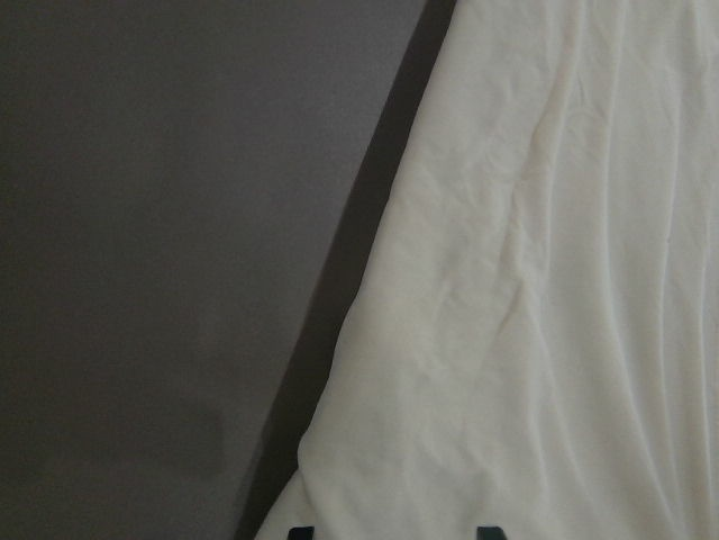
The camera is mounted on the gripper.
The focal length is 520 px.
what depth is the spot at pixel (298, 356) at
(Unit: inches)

7.7

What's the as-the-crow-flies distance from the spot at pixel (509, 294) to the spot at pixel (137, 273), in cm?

15.7

